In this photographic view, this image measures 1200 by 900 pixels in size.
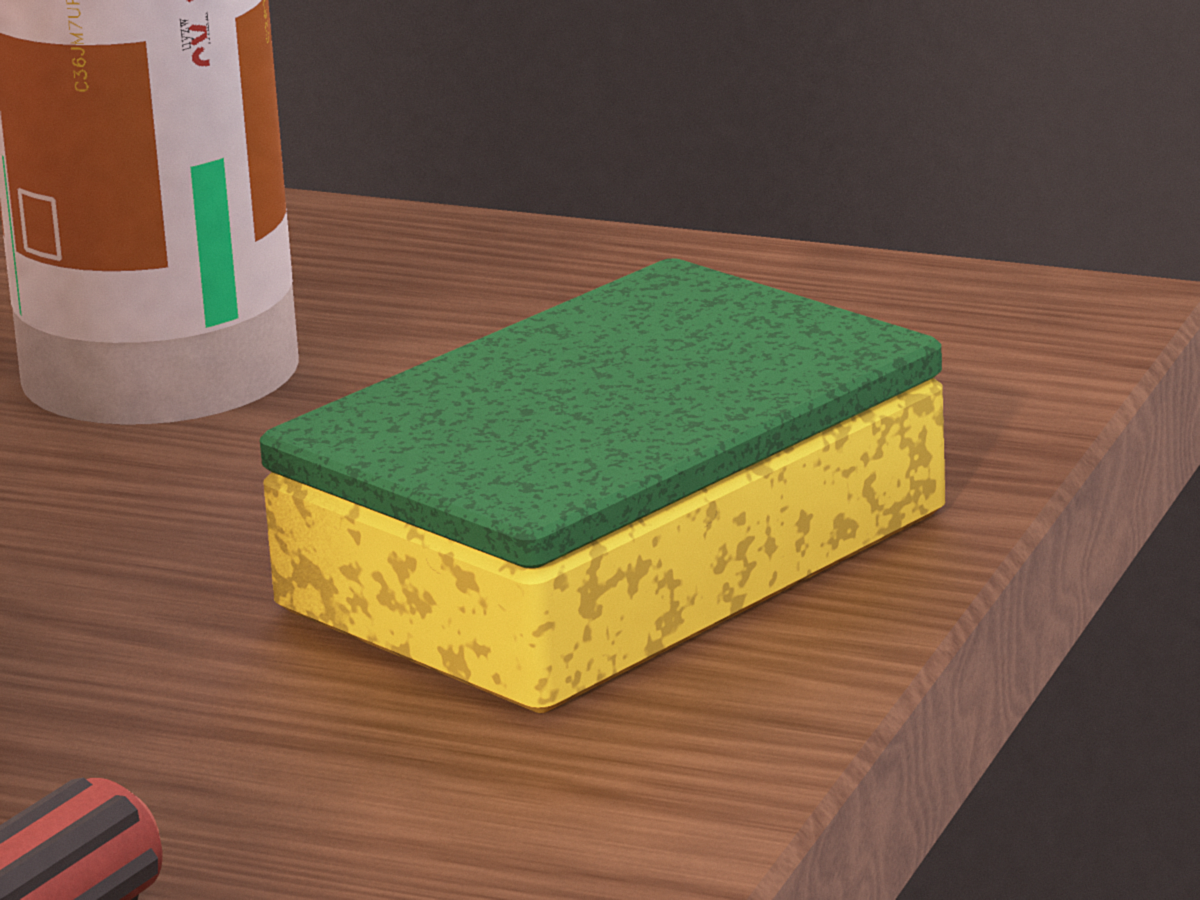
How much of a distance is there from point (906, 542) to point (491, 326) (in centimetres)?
11.8

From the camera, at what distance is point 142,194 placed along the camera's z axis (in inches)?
29.21

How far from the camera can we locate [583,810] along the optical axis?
0.626 metres

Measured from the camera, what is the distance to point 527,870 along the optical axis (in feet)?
2.006

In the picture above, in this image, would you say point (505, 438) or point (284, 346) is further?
point (284, 346)

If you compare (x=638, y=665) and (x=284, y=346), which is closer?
(x=638, y=665)

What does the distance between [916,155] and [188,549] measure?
41.3 centimetres

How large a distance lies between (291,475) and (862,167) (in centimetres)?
44.3

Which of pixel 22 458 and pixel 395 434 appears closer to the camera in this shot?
pixel 395 434

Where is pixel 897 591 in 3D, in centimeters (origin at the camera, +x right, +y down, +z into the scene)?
(4.5, 2.2, 68.5)

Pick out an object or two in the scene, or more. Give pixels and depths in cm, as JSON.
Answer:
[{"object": "sponge", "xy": [603, 479], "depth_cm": 65.6}]

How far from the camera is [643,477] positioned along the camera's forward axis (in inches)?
25.81

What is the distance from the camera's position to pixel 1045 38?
1.064 meters

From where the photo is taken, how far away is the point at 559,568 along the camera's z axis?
2.119 ft

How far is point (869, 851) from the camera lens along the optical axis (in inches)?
25.24

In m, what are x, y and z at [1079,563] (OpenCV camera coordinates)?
(0.077, 0.018, 0.725)

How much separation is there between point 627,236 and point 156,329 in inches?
4.37

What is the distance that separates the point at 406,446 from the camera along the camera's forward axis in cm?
67.0
